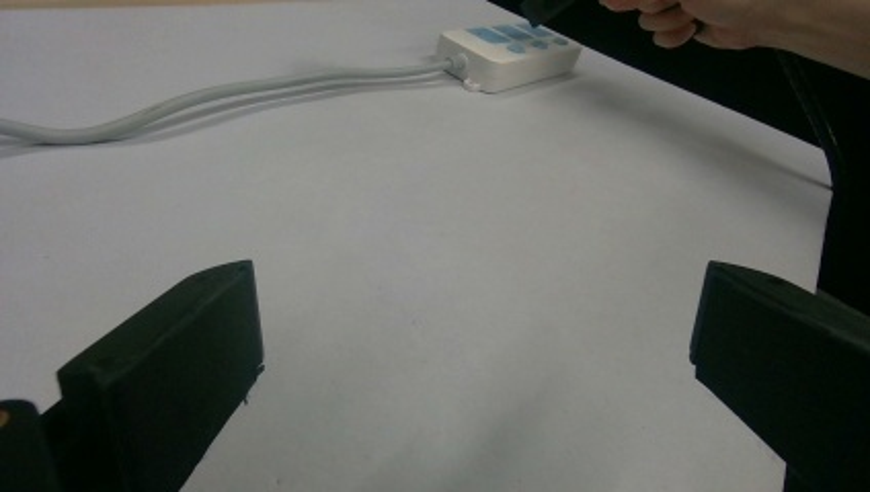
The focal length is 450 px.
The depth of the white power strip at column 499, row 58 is 0.371 meters.
